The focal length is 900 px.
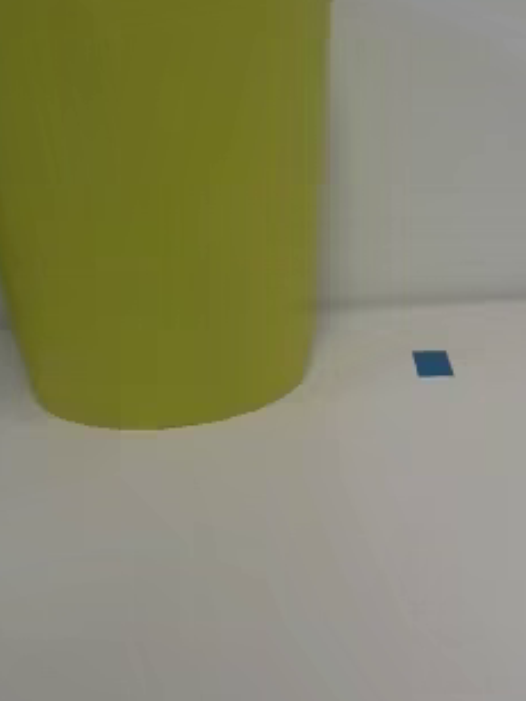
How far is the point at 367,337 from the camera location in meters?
0.549

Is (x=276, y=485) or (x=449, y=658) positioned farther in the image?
(x=276, y=485)

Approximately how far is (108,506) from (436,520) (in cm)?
13.6

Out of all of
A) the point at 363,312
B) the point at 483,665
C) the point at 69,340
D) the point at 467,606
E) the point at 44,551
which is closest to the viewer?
the point at 483,665

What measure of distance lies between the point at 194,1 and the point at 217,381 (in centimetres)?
16.6

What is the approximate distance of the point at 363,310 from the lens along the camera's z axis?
0.596 metres

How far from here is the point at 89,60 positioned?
36.8 centimetres

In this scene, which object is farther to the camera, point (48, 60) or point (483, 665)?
point (48, 60)

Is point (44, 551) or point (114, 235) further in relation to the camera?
point (114, 235)

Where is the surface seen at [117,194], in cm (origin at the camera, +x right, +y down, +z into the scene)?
(-6.3, -6.6, 39.3)

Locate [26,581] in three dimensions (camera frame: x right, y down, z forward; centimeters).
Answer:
(-8.9, 8.6, 32.3)

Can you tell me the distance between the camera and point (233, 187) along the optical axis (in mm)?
407

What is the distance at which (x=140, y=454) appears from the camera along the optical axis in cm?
41.6

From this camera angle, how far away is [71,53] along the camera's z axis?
36.7 centimetres

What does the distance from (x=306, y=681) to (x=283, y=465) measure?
14.3 centimetres

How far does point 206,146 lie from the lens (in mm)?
394

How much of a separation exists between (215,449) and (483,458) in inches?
4.81

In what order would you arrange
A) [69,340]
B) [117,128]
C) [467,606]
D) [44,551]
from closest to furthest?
[467,606], [44,551], [117,128], [69,340]

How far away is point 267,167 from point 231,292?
58mm

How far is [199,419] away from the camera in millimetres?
443

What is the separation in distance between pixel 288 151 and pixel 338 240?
16.9cm

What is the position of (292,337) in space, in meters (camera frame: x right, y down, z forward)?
(0.015, -0.005, 0.467)

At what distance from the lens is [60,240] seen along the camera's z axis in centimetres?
40.6
